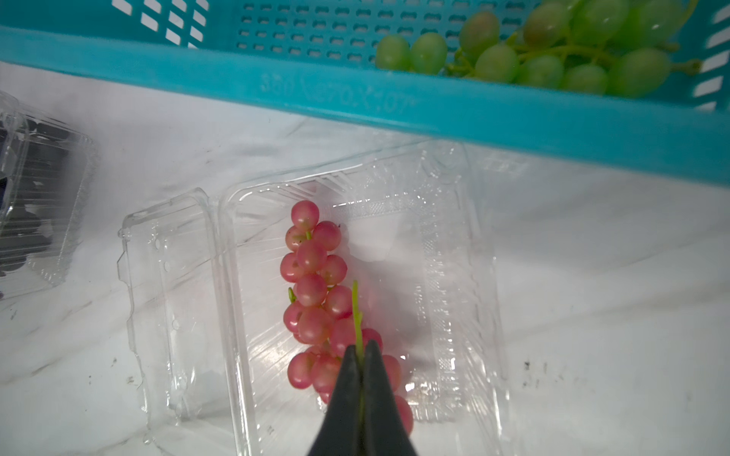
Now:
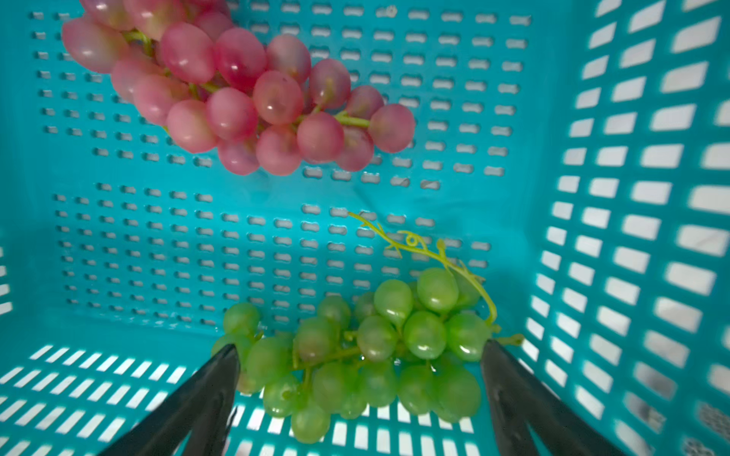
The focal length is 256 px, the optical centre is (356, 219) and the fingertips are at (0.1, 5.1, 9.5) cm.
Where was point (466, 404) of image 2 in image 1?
[650, 74]
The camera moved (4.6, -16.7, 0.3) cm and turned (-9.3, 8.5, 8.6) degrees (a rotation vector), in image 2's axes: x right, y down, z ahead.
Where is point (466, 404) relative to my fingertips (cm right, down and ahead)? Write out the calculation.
Match in image 1: (650, 74)
Lens distortion: small
Without the rotation = (650, 74) rotated by (9.3, -8.5, -8.6) degrees = (576, -1)
Shift in y = -1 - 404 = -405 px
Pixels from centre = -1 - 219 = -220 px
Depth = (focal length * move down - pixels from centre * move ahead) / shift = (256 * (-16.7) - (-220) * 0.3) / (-405) = (-4275.2 - (-66)) / (-405) = -4209.2 / (-405) = 10.4 cm
Right of the camera ≈ 4.5 cm
Down from the camera ≈ 7.1 cm
Offset = (right, down, depth) - fingertips = (4.5, 7.1, 10.4) - (0.1, 5.1, 9.5) = (4.4, 2.0, 0.9) cm
Between the fingers? no
